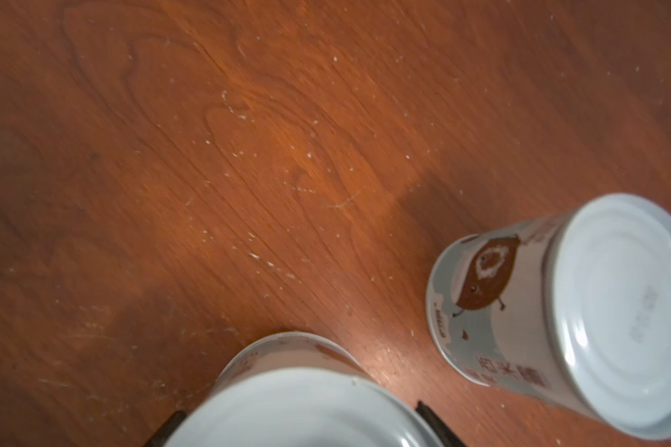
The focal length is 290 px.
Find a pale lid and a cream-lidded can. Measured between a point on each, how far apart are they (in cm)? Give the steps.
Pale lid: at (630, 292), depth: about 9.6 cm
Cream-lidded can: at (571, 303), depth: about 8.9 cm
Offset across the image: about 2.7 cm
Depth offset = 9.6 - 8.9 = 0.7 cm
Distance = sqrt(offset across the image^2 + depth offset^2) = sqrt(2.7^2 + 0.7^2) = 2.8 cm
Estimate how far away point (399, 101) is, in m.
0.161
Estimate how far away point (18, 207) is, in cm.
11.6
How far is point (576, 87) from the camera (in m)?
0.191
